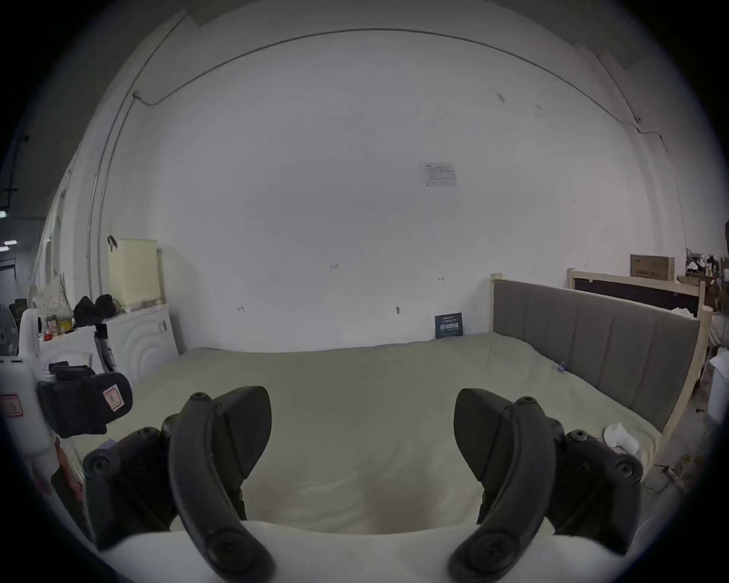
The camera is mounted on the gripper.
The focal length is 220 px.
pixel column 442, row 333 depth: 124.4 cm.
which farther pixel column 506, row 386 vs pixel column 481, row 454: Pixel column 506, row 386.
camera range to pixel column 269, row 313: 123.6 cm.
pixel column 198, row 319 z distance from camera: 125.0 cm.
